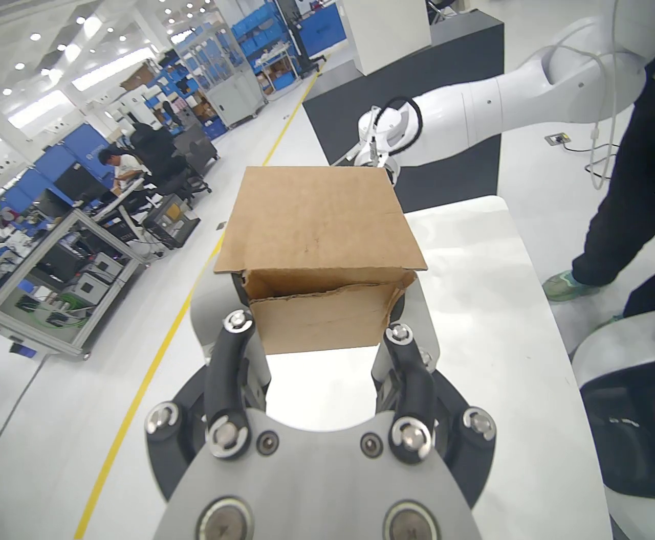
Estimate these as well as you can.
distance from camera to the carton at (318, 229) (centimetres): 10.5
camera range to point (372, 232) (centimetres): 10.6
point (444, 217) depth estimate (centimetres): 60.6
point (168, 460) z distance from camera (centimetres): 6.4
